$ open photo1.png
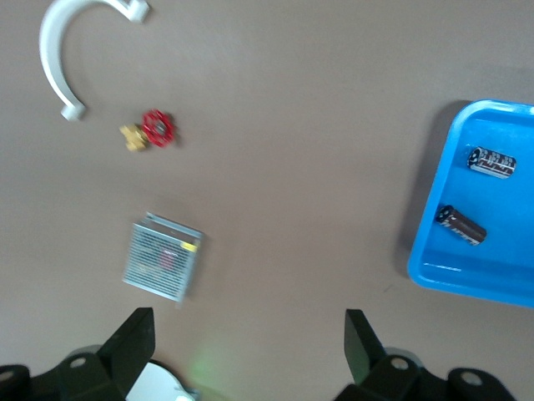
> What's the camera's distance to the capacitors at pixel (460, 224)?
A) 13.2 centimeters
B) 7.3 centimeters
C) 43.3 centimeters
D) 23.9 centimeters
C) 43.3 centimeters
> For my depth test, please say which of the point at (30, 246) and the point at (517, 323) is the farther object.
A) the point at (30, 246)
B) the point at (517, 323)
A) the point at (30, 246)
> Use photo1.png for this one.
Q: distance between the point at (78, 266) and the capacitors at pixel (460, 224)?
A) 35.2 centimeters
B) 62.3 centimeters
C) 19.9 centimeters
B) 62.3 centimeters
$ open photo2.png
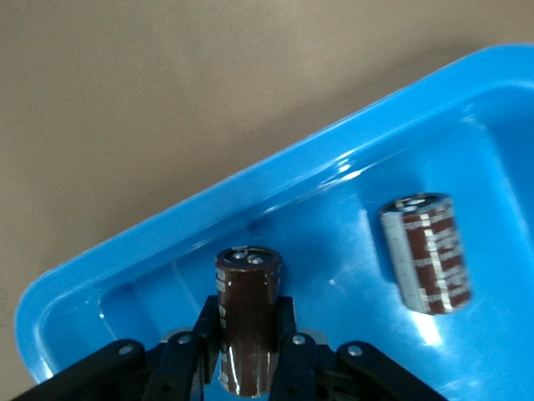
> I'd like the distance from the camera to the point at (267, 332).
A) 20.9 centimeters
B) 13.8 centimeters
B) 13.8 centimeters
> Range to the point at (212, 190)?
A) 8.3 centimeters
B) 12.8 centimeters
B) 12.8 centimeters
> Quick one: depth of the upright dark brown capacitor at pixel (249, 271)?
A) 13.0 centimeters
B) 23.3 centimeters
A) 13.0 centimeters
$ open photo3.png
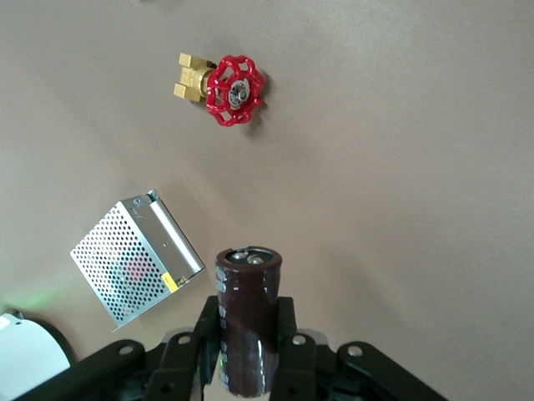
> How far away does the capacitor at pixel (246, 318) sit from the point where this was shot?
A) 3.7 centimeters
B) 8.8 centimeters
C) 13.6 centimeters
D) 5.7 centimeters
C) 13.6 centimeters
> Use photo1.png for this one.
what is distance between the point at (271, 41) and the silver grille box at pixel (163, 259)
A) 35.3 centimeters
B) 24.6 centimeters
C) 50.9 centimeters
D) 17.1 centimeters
A) 35.3 centimeters
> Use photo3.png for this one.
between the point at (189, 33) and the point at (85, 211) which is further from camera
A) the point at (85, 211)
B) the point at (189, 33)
A) the point at (85, 211)
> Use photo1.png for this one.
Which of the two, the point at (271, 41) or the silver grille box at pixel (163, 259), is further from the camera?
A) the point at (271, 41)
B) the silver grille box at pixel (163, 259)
B) the silver grille box at pixel (163, 259)
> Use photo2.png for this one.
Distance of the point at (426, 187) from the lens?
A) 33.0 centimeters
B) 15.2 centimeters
B) 15.2 centimeters
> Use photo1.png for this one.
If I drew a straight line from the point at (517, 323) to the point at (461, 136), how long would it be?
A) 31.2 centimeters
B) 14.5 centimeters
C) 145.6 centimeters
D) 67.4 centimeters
A) 31.2 centimeters
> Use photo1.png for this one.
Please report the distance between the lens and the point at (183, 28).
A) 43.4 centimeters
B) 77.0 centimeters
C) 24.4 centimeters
A) 43.4 centimeters
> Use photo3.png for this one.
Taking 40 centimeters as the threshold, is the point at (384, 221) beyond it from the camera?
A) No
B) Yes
A) No
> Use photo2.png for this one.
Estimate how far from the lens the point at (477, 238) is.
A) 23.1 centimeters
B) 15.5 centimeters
B) 15.5 centimeters
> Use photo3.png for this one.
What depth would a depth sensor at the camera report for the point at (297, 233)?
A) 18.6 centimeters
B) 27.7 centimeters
B) 27.7 centimeters
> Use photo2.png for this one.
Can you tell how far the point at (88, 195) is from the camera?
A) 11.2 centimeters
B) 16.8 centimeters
B) 16.8 centimeters
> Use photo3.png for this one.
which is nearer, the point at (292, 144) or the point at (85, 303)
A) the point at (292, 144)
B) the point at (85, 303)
A) the point at (292, 144)
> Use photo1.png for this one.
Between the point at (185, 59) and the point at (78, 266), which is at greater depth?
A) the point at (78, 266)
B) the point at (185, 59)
A) the point at (78, 266)
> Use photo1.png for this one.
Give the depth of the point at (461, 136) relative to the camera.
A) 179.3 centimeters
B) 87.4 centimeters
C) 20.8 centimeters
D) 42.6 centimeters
D) 42.6 centimeters
